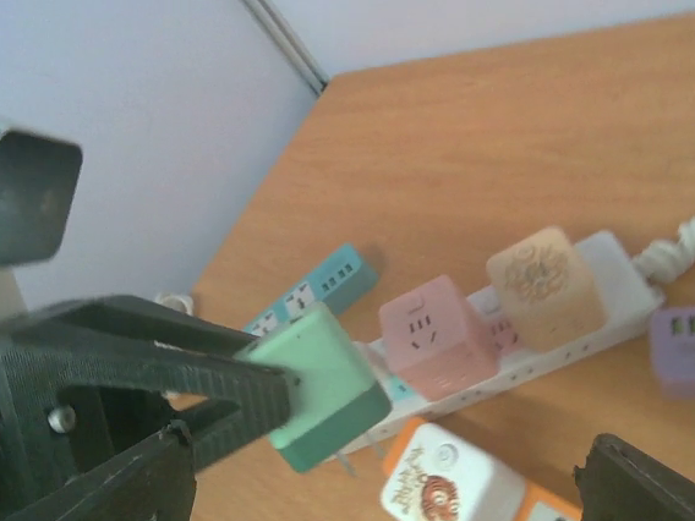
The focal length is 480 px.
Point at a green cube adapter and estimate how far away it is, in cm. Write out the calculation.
Position in the image: (340, 401)
Edges: (273, 330), (345, 444)
Span in pixels = √((345 − 273)² + (444 − 330)²) = 135 px
Real span ≈ 4.5 cm
Distance = focal length × real span / span in pixels = 480 × 4.5 / 135 = 16.0 cm
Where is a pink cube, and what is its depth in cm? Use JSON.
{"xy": [441, 347], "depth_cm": 31.1}
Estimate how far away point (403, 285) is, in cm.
48.0
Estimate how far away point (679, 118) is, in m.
0.41
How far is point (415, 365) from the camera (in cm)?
31.7
